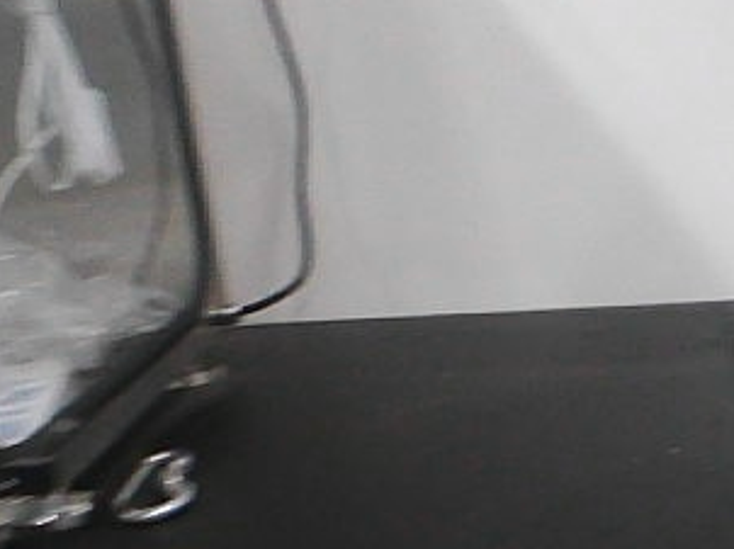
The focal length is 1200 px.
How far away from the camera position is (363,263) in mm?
1027

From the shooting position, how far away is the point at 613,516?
59.9cm

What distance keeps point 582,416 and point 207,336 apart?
28.1cm

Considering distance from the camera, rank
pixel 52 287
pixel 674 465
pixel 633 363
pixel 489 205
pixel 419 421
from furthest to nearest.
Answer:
1. pixel 489 205
2. pixel 633 363
3. pixel 419 421
4. pixel 52 287
5. pixel 674 465

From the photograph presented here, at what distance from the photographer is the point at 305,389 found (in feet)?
2.814

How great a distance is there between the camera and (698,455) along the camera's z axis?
0.659 metres

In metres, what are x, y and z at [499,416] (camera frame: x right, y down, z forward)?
(0.085, 0.091, 0.762)

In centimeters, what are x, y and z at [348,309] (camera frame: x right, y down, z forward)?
(-1.5, 3.1, 104.0)

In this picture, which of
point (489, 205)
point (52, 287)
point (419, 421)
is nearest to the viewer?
point (52, 287)

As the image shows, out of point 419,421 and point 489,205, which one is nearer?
point 419,421

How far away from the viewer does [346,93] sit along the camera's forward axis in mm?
996

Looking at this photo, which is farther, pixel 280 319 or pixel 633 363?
pixel 280 319

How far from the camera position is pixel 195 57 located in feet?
3.310

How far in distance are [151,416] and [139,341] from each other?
0.265ft

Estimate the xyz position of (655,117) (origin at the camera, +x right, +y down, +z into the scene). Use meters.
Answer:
(0.230, -0.126, 0.949)

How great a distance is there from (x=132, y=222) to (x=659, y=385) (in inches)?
14.23

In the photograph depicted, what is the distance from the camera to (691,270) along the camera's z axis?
973 mm

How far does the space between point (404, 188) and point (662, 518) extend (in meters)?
0.475

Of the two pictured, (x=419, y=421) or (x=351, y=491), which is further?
(x=419, y=421)

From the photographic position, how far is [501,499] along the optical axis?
0.638 meters

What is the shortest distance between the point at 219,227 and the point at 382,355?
0.673ft

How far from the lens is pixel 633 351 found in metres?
0.861

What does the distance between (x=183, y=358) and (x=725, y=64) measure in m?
0.472
